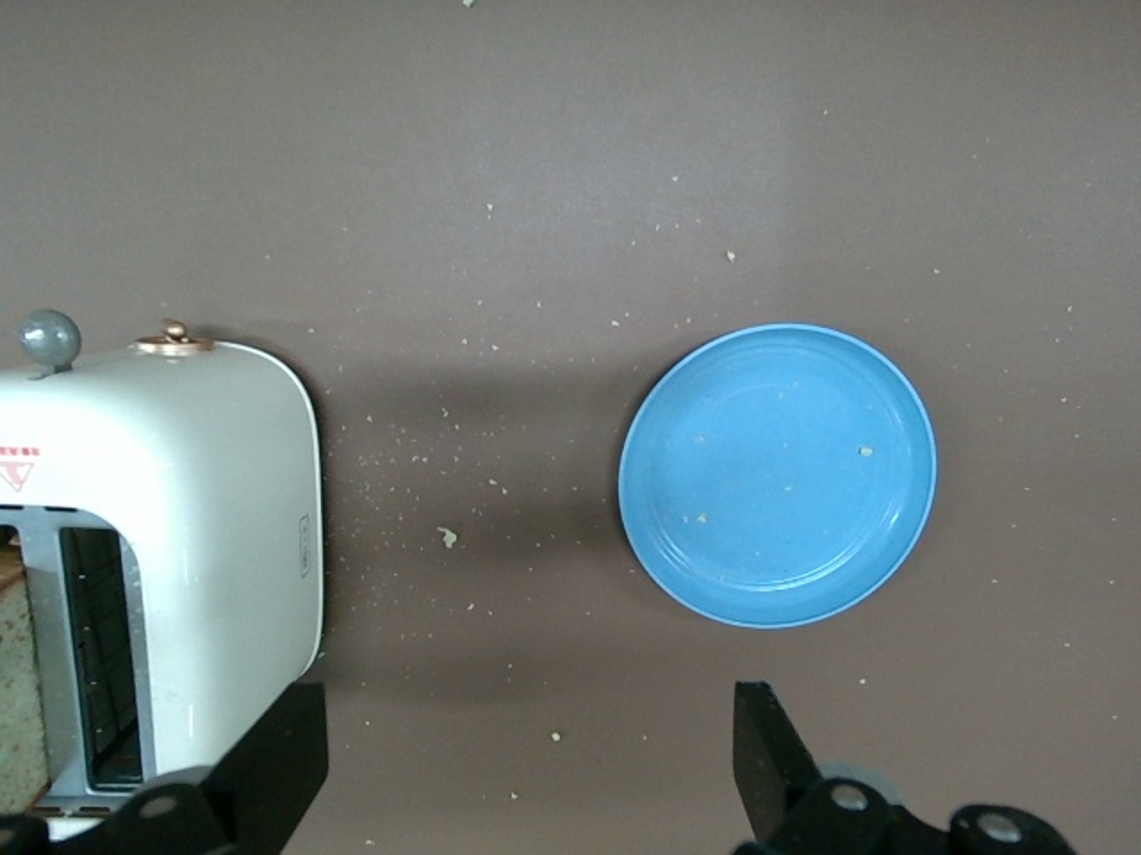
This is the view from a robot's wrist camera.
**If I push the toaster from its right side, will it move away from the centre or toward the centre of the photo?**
away from the centre

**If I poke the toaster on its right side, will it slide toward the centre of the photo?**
no

